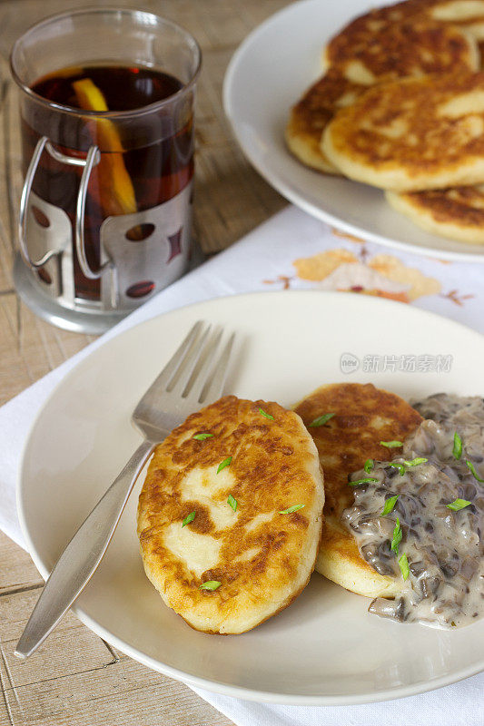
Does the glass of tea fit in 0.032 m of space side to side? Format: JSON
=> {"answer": false}
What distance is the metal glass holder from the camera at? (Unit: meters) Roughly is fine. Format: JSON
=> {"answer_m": 0.56}
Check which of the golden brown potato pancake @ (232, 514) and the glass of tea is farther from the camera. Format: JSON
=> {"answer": "glass of tea"}
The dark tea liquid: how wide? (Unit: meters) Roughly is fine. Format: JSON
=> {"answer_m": 0.08}
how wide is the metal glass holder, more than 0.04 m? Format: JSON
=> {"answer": true}
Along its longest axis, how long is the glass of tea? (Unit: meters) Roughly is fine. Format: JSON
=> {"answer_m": 0.15}
